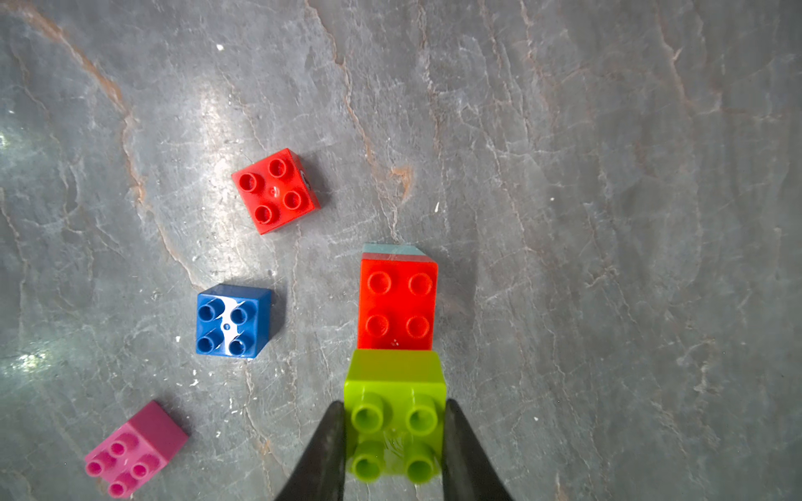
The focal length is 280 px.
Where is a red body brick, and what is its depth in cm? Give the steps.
Position in the image: (397, 304)
Opposite edges: (359, 300), (435, 304)
Size in the image = √((435 - 359)² + (304 - 300)²) = 76 px
Real size ≈ 3.1 cm
Depth = focal length × real size / size in the image = 280 × 3.1 / 76 = 11.4 cm
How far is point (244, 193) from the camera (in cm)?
14.3
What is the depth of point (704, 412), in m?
0.20
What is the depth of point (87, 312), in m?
0.16
